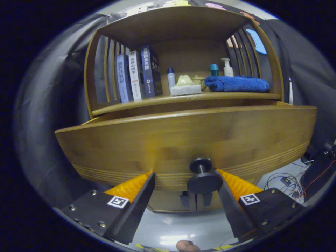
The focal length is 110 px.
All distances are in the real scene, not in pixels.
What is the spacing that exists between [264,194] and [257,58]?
1.445 feet

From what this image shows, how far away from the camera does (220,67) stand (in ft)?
1.572

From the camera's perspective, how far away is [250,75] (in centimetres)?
32.1

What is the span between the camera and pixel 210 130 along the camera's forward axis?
0.392 feet

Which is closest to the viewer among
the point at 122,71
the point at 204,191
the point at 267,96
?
the point at 204,191

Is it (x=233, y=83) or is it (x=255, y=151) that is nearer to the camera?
(x=255, y=151)

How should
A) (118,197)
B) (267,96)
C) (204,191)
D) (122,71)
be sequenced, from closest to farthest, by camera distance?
1. (118,197)
2. (204,191)
3. (267,96)
4. (122,71)

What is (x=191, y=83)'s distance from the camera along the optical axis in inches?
9.49

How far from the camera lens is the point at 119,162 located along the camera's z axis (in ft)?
0.499

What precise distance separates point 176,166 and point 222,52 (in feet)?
2.177

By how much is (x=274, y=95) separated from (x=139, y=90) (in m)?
0.461

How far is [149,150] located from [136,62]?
41.9 centimetres

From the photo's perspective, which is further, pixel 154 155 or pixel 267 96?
pixel 267 96

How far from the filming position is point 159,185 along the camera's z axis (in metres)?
0.157

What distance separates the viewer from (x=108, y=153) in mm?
149

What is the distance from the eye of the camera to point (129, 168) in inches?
6.01

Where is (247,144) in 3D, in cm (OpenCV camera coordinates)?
(10.1, 2.6, 12.0)

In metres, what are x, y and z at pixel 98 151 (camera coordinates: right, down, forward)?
(-0.110, 0.042, 0.152)

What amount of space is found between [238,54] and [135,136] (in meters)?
0.559

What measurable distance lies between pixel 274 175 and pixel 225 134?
669 millimetres

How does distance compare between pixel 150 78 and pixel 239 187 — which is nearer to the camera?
pixel 239 187

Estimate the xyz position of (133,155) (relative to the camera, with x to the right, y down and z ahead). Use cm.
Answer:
(-4.7, 4.5, 14.4)

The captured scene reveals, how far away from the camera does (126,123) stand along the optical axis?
0.128m
